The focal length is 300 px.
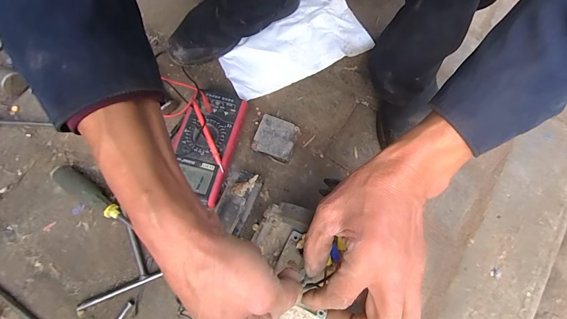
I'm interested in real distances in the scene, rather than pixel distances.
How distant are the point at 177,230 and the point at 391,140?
0.370 metres

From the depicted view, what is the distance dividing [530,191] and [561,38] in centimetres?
36.9

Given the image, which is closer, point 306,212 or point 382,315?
point 382,315

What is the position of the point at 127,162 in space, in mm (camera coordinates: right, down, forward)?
(-97, 2, 188)

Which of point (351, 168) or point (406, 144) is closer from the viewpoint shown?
point (406, 144)

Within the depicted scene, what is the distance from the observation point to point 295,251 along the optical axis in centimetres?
30.6

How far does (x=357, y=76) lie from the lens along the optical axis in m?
0.541

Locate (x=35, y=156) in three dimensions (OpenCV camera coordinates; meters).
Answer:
(-0.408, -0.006, 0.498)

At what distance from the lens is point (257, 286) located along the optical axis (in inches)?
7.61

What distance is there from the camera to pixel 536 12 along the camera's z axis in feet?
0.727

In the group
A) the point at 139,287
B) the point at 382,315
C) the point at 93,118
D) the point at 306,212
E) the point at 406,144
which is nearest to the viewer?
the point at 93,118

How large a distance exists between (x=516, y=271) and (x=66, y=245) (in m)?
0.670

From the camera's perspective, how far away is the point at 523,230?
18.35 inches

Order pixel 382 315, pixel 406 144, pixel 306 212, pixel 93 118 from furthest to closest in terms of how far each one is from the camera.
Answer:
pixel 306 212
pixel 406 144
pixel 382 315
pixel 93 118

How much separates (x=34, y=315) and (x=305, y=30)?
2.036 feet

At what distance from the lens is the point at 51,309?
16.72 inches

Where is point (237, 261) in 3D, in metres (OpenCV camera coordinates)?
(-0.030, 0.066, 0.194)

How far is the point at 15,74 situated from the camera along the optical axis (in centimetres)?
51.1

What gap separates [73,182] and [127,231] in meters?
0.107

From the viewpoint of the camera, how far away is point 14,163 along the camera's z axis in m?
0.493

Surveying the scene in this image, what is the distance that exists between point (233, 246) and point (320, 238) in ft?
0.271

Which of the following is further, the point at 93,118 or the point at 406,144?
the point at 406,144

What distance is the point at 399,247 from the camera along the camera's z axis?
0.218m
